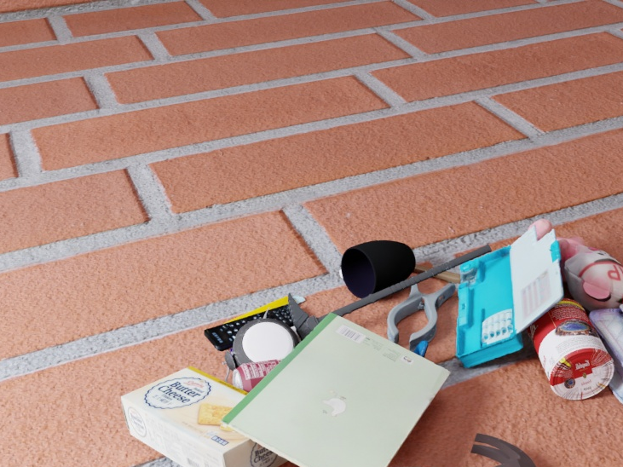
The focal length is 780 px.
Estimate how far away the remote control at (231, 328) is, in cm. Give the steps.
Edge pixels: (209, 341), (291, 314)
Actual size parallel to the image plane ≈ 12.5 cm
Size in the image = sqrt((291 - 209)^2 + (341 - 314)^2) = 86 px
Distance from the camera = focal length * actual size / size in the image = 780 * 12.5 / 86 = 113.4 cm
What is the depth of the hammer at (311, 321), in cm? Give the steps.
Edge pixels: (288, 305), (490, 251)
Actual size parallel to the image plane ≈ 31.0 cm
Size in the image = sqrt((490 - 288)^2 + (305 - 251)^2) = 209 px
Distance from the camera = focal length * actual size / size in the image = 780 * 31.0 / 209 = 115.7 cm
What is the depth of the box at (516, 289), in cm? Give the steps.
Edge pixels: (551, 231), (464, 366)
Actual size parallel to the image plane ≈ 23.4 cm
Size in the image = sqrt((551 - 464)^2 + (366 - 231)^2) = 161 px
Distance from the camera = focal length * actual size / size in the image = 780 * 23.4 / 161 = 113.4 cm
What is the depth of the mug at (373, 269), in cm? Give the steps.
Edge pixels: (343, 279), (412, 249)
Actual size parallel to the image plane ≈ 11.9 cm
Size in the image = sqrt((412 - 343)^2 + (279 - 249)^2) = 75 px
Distance from the camera = focal length * actual size / size in the image = 780 * 11.9 / 75 = 123.8 cm
